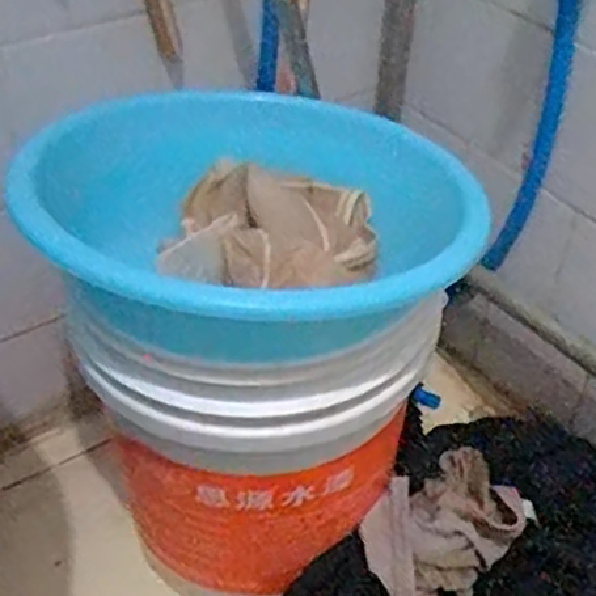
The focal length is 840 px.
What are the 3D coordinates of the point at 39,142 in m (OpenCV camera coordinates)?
(-0.187, -0.113, 0.616)

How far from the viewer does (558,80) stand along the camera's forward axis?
0.77 m

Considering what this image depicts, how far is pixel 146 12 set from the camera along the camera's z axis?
75.8 centimetres

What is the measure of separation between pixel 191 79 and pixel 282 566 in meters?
0.47

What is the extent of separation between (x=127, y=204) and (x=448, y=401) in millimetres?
509

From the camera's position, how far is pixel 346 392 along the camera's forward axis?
58.3cm

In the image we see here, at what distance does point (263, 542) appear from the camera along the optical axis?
0.71 meters

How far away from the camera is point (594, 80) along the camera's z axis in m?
0.74

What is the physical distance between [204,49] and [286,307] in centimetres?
41.4

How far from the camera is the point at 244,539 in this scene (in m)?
0.71

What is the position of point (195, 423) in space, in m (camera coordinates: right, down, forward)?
(-0.074, 0.091, 0.600)

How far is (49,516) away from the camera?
2.960ft

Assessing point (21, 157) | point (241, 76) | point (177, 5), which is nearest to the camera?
point (21, 157)

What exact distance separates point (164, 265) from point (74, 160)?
0.13m

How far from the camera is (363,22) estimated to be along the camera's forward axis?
3.053 feet

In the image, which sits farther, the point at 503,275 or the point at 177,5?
the point at 503,275

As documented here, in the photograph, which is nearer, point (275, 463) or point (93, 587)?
point (275, 463)

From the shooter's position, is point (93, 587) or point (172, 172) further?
point (93, 587)

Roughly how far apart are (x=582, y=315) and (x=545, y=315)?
0.04 metres

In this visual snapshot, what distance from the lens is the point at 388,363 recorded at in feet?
1.95

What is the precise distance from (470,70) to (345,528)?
1.520 ft

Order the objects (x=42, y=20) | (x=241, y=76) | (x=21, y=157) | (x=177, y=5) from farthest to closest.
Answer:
(x=241, y=76) → (x=177, y=5) → (x=42, y=20) → (x=21, y=157)

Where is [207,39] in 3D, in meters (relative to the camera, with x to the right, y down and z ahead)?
(-0.087, -0.247, 0.815)
